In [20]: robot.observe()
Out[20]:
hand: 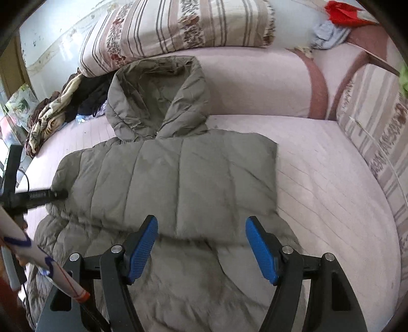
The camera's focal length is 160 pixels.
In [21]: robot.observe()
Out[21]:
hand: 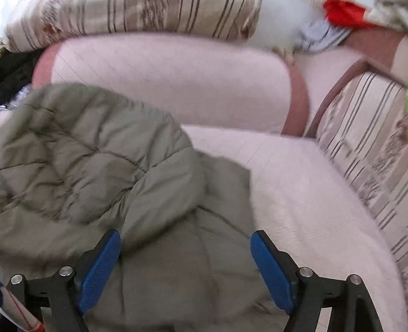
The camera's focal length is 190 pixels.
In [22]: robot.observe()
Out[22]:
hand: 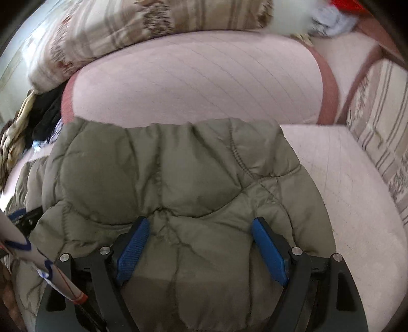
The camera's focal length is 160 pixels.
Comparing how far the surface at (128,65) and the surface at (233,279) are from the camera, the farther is the surface at (128,65).
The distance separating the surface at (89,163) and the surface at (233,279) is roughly 12.4 cm.
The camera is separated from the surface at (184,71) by 27.2 cm.
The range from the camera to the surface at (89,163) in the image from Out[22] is 9.2 cm.
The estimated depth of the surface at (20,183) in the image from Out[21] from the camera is 11.8 cm.
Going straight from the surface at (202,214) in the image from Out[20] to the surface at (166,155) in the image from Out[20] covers 10.4 cm.
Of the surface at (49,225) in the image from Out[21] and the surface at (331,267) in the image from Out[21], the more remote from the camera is the surface at (331,267) in the image from Out[21].
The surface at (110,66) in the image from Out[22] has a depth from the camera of 25.8 cm.
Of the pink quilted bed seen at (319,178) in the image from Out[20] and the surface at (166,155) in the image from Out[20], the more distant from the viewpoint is the pink quilted bed seen at (319,178) in the image from Out[20].
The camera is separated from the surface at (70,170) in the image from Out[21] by 15.6 cm.
